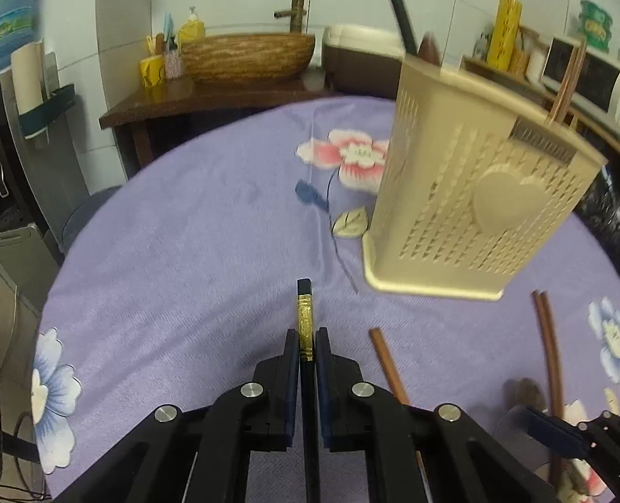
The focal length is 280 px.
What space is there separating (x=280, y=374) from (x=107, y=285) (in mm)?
176

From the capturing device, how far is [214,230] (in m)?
0.228

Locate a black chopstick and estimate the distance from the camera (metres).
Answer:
[305,320], 0.131 metres

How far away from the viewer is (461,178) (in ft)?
0.413

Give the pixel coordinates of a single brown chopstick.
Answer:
(387, 365)

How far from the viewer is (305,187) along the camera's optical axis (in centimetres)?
27.8

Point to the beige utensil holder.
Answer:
[478,198]

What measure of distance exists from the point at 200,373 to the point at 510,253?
8.85 inches

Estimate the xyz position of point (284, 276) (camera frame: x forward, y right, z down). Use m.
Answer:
(0.201, -0.018, 0.018)

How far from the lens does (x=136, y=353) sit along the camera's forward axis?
0.484ft

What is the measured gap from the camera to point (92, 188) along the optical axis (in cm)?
70.7

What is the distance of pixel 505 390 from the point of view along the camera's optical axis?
0.148 meters

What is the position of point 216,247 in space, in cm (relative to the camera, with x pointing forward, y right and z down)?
(21.6, -7.5, -0.4)

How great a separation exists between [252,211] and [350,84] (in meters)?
0.518

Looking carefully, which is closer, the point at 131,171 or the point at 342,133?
the point at 342,133

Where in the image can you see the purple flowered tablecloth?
[197, 243]

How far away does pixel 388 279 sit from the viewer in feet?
0.651

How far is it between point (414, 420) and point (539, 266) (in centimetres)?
29.4

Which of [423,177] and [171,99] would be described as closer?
[423,177]

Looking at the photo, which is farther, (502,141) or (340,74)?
(340,74)

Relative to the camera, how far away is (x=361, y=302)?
192mm
